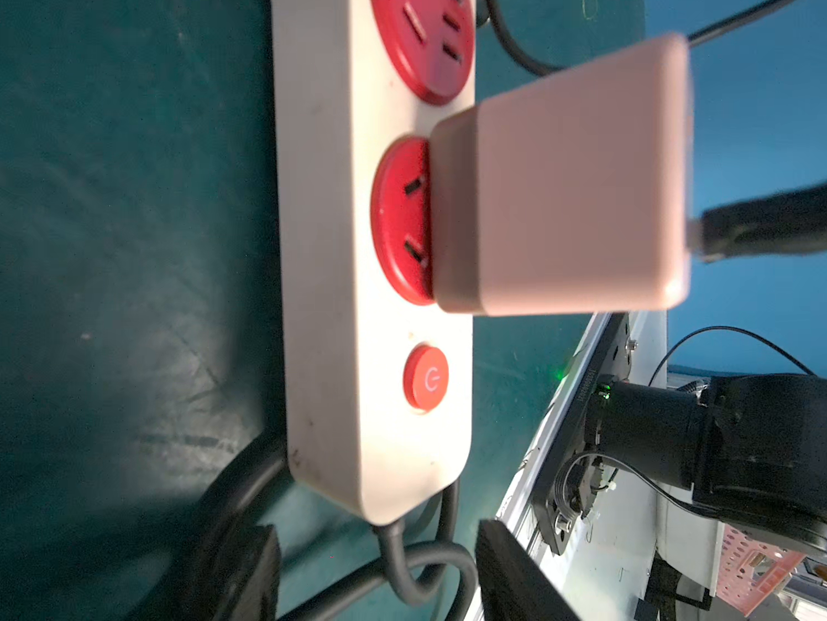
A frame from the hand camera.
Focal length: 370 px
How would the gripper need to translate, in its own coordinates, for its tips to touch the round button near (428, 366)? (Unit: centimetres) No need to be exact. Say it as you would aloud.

one centimetre right, four centimetres up and one centimetre forward

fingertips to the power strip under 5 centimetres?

no

